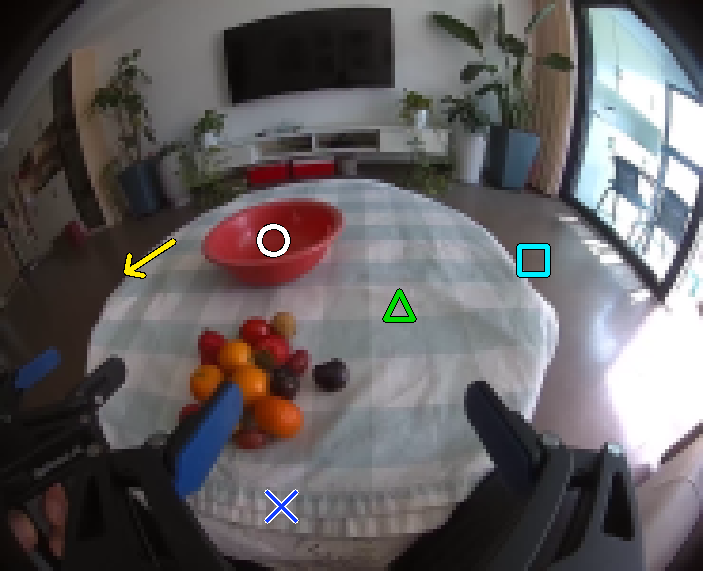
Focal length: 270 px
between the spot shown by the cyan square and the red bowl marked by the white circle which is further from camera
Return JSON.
{"result": "spot shown by the cyan square"}

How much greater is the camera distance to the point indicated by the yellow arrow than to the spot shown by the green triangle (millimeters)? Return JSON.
{"result_mm": 1010}

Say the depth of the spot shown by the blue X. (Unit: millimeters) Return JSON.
{"result_mm": 152}

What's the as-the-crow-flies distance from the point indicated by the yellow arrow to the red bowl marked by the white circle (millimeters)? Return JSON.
{"result_mm": 1644}

